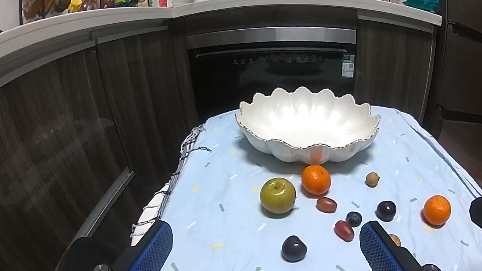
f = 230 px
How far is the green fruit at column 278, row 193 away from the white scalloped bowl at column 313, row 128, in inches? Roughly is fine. 10 inches
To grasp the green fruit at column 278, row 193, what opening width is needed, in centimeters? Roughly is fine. 5 centimeters
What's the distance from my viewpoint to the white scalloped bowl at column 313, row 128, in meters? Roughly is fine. 0.50 meters
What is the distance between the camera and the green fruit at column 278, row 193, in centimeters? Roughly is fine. 28 centimeters
